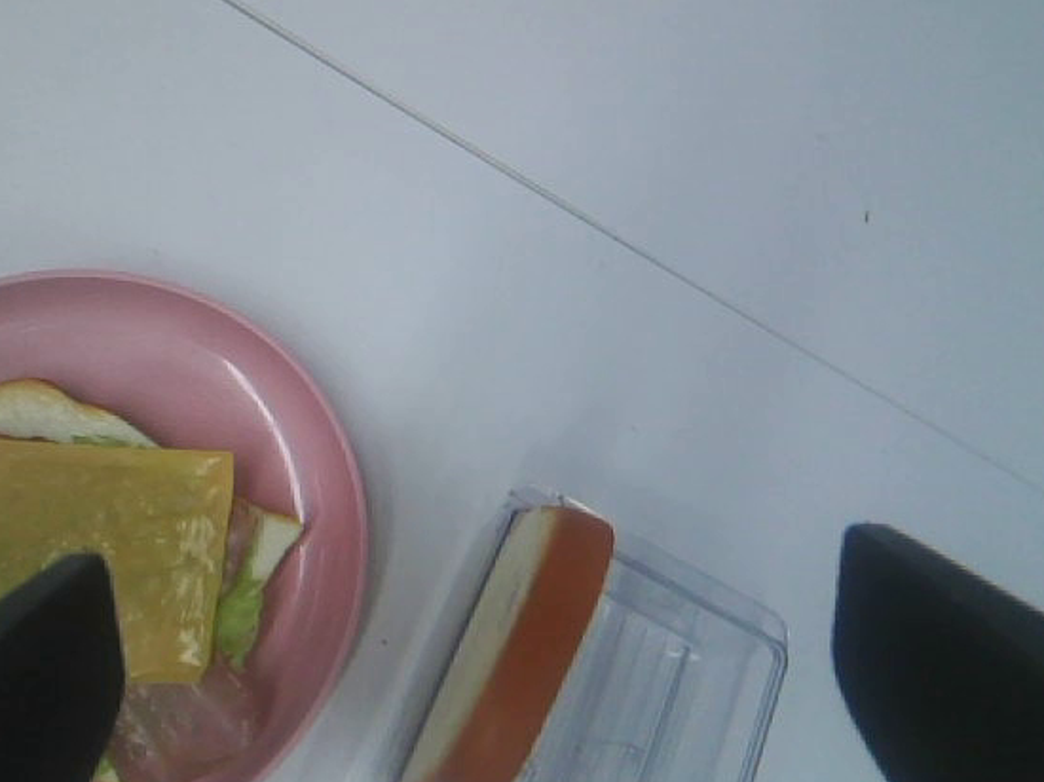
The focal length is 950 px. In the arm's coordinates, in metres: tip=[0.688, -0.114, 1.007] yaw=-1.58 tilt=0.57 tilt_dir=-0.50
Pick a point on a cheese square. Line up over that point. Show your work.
Cheese square: pixel (143, 507)
Going straight down, the gripper lands at: (258, 526)
Gap right in the image ≈ -0.039 m
Gap up in the image ≈ 0.008 m
Image right, in the arm's axes = (cos(yaw), sin(yaw)) = (cos(-1.58), sin(-1.58)) = (-0.009, -1.000)
Image up, in the arm's axes = (-sin(yaw), cos(yaw)) = (1.000, -0.009)
Move = gap right * image right + gap up * image up = -0.039 * (-0.009, -1.000) + 0.008 * (1.000, -0.009) = (0.008, 0.039) m
Goal = tip + move = (0.688, -0.114) + (0.008, 0.039) = (0.696, -0.075) m
Distance to move = sqrt(0.008^2 + 0.039^2) = 0.040 m
Lined up before the move (within 0.02 m)? 0.040 >= 0.02, so no
